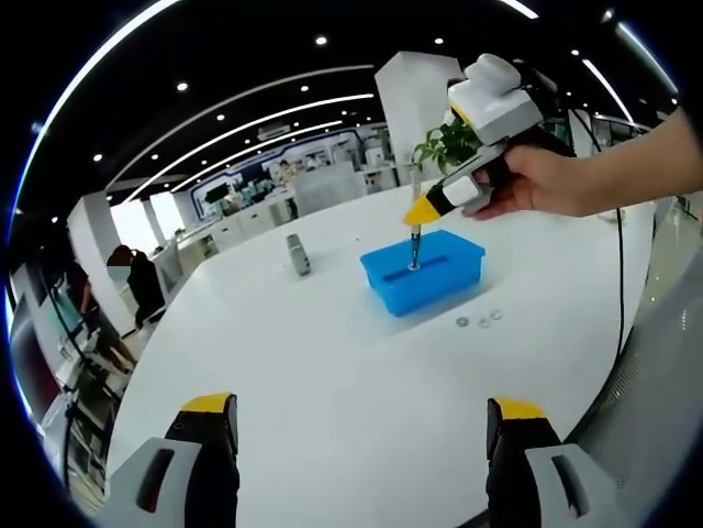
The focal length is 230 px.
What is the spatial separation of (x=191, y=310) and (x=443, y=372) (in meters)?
0.641

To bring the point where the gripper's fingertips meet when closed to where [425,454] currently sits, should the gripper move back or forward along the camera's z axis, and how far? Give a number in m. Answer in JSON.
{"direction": "forward", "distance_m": 0.040}

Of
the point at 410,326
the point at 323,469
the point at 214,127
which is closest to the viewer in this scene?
the point at 323,469

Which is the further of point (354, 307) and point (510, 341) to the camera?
point (354, 307)

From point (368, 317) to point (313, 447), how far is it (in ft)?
0.646

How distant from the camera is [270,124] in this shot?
4303 millimetres

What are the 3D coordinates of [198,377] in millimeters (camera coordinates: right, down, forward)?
(-277, 156, 291)

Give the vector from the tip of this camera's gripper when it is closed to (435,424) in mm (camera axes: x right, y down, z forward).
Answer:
(62, 70, 63)

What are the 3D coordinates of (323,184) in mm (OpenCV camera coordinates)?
(-325, -800, 1711)

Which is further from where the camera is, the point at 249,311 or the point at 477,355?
the point at 249,311

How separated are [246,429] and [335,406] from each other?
0.115 metres

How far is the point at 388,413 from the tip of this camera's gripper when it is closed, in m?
0.112

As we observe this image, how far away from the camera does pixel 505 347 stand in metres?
0.224

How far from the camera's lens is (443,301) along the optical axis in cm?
32.2

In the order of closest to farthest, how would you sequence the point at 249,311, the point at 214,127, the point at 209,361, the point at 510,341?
the point at 510,341 → the point at 209,361 → the point at 249,311 → the point at 214,127

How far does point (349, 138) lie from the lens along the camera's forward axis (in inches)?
188.19

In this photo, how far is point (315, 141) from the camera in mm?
4728

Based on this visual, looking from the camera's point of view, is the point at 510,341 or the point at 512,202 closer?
the point at 512,202

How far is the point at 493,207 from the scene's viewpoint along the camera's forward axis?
0.666 feet

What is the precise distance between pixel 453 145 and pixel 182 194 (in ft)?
21.673

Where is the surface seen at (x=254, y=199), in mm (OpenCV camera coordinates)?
(-2599, -2004, 4780)

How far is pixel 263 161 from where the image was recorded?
4695mm

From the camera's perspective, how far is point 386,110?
3137 millimetres

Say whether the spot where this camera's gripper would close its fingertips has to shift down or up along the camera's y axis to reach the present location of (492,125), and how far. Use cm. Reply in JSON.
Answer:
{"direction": "up", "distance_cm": 18.6}

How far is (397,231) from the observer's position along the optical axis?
59.6cm

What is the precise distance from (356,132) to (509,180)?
5812 mm

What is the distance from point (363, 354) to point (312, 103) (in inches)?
207.65
